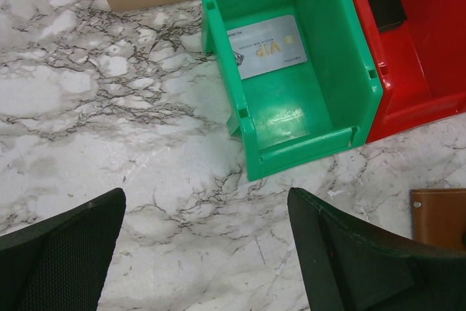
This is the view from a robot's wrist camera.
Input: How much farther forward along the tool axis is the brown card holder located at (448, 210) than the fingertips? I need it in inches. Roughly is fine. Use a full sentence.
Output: Only counting the approach direction, the brown card holder located at (448, 210) is forward of the fingertip plane by 2 in.
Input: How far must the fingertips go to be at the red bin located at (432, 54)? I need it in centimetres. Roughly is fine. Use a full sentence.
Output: The red bin located at (432, 54) lies roughly 30 cm from the fingertips.
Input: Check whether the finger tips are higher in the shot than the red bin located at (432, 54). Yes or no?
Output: No.
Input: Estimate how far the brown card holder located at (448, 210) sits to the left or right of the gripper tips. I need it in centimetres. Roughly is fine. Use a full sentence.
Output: The sideways correction needed to align the end effector with the brown card holder located at (448, 210) is 24 cm to the right.
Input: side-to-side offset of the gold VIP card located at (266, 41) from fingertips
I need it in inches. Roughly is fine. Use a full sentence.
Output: Relative to the jaws, the side-to-side position of the gold VIP card located at (266, 41) is 2 in to the right.
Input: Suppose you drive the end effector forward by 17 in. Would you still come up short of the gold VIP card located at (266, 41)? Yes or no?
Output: no
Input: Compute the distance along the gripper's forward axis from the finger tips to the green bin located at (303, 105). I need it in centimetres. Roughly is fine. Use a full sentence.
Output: To be level with the green bin located at (303, 105), the gripper must still advance 15 cm.
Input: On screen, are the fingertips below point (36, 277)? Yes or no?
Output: No.
